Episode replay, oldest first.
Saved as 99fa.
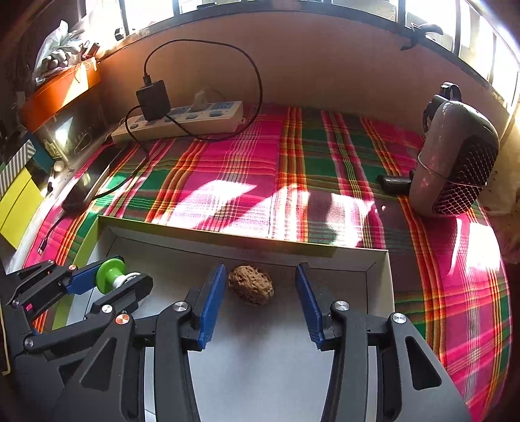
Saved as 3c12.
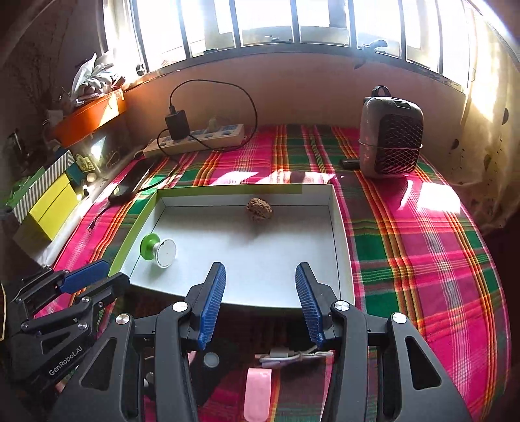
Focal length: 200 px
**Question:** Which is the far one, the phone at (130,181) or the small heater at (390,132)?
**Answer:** The phone.

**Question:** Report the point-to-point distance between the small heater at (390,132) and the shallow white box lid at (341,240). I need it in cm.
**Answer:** Approx. 17.7 cm.

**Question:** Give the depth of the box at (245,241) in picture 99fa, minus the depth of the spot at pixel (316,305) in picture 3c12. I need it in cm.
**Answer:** 5.0 cm.

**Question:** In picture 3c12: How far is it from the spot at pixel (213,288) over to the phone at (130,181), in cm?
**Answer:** Approx. 36.7 cm.

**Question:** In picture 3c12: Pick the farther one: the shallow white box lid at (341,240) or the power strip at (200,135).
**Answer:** The power strip.

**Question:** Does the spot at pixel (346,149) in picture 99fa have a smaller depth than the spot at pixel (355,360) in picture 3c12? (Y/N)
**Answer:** N.

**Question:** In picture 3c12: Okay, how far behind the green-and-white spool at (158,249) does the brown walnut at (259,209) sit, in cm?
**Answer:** Approx. 3.3 cm.

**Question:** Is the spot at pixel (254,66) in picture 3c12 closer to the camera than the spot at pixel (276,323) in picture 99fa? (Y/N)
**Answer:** N.

